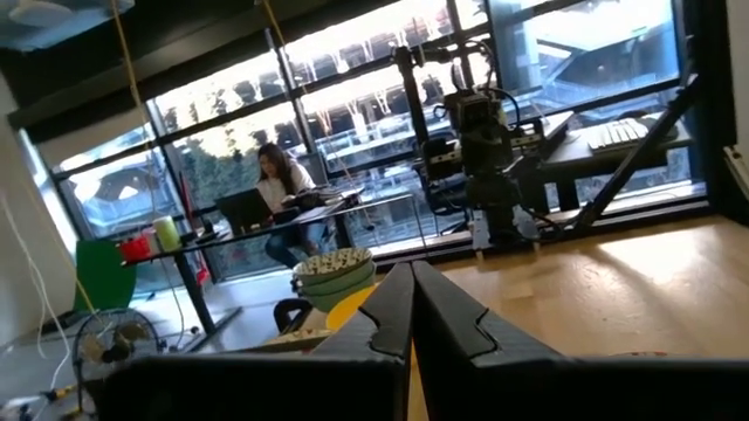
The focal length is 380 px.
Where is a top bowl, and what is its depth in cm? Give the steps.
Location: (329, 264)
Edge pixels: (296, 275), (370, 253)
Apparent size = √((370 − 296)² + (275 − 253)²) = 77 px
True size ≈ 11.6 cm
Depth = focal length × true size / apparent size = 380 × 11.6 / 77 = 57.2 cm
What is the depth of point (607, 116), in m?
2.883
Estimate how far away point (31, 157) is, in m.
3.913
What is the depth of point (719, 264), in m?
0.515
